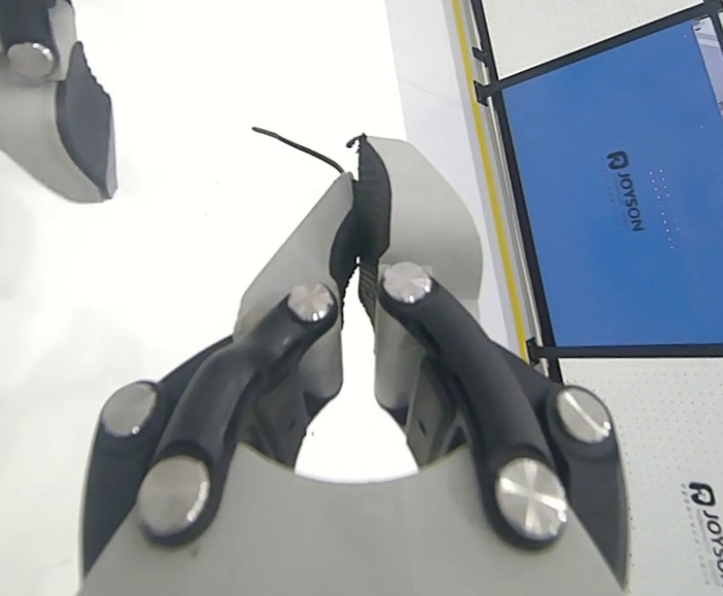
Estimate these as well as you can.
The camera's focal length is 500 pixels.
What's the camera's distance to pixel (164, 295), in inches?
12.4 in

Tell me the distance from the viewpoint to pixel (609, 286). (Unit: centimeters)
226.7 cm

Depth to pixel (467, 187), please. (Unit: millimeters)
2129 mm

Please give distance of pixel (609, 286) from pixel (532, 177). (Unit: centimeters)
64.2 cm

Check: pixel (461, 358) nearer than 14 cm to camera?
yep

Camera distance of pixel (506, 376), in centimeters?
8.1 cm

